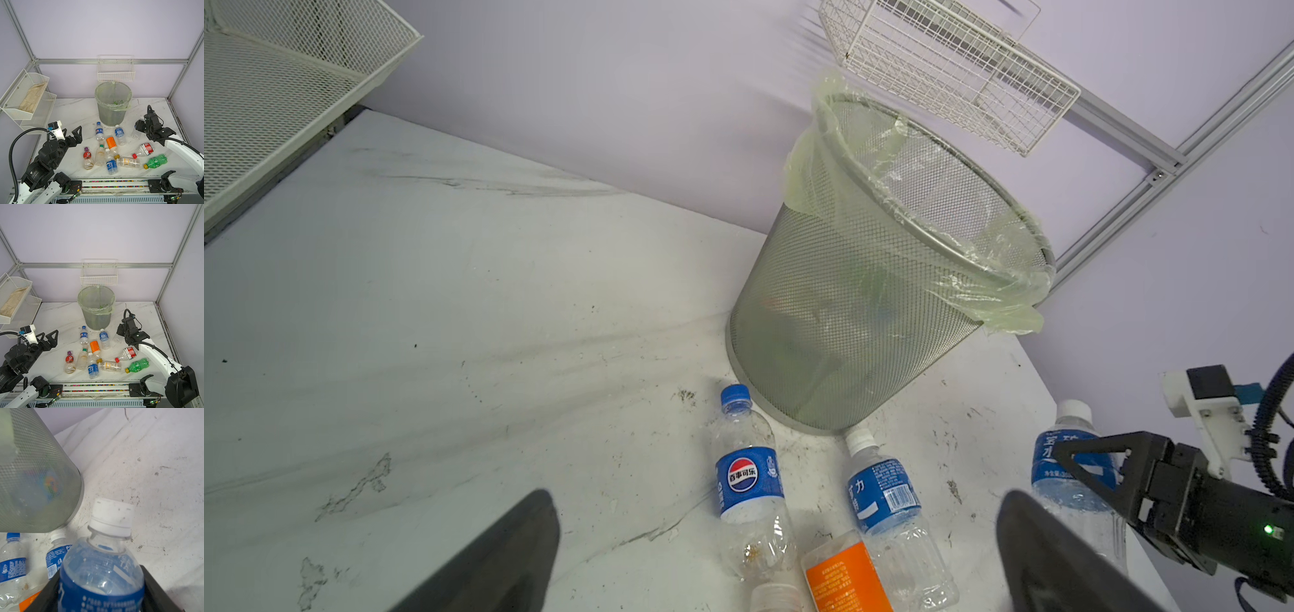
> What depth would a depth sensor at the camera report for the lined bin at (x=871, y=303)?
a: 60.6 centimetres
b: 37.0 centimetres
c: 22.6 centimetres
b: 37.0 centimetres
> Is the lined bin at (x=871, y=303) sitting left or right of the fingertips?
a: right
b: left
a: right
